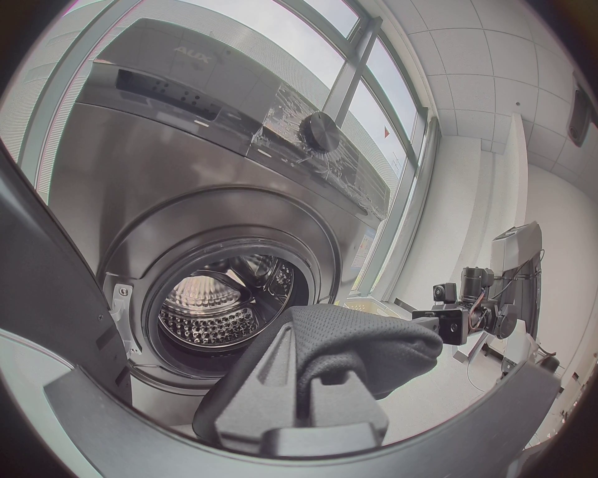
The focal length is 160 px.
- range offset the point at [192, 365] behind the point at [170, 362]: 4.2 centimeters
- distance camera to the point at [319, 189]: 23.7 centimeters
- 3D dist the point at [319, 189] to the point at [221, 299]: 51.1 centimeters
